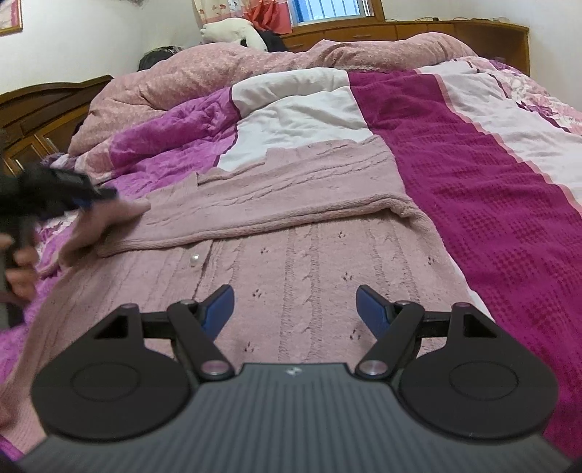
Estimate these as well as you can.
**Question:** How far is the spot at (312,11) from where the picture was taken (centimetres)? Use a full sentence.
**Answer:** Measured from the camera, the spot at (312,11) is 210.5 centimetres away.

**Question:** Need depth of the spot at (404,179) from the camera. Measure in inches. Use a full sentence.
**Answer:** The estimated depth of the spot at (404,179) from the camera is 11.5 inches.

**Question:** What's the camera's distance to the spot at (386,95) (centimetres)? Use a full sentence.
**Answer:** Relative to the camera, the spot at (386,95) sits at a depth of 45.2 centimetres.

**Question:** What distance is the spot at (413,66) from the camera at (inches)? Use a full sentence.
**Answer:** The spot at (413,66) lies at roughly 22.2 inches from the camera.

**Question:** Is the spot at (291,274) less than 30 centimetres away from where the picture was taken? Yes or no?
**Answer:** Yes.

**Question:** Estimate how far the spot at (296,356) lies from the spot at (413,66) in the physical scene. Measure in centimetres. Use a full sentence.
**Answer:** The vector from the spot at (413,66) to the spot at (296,356) has a length of 71.1 centimetres.

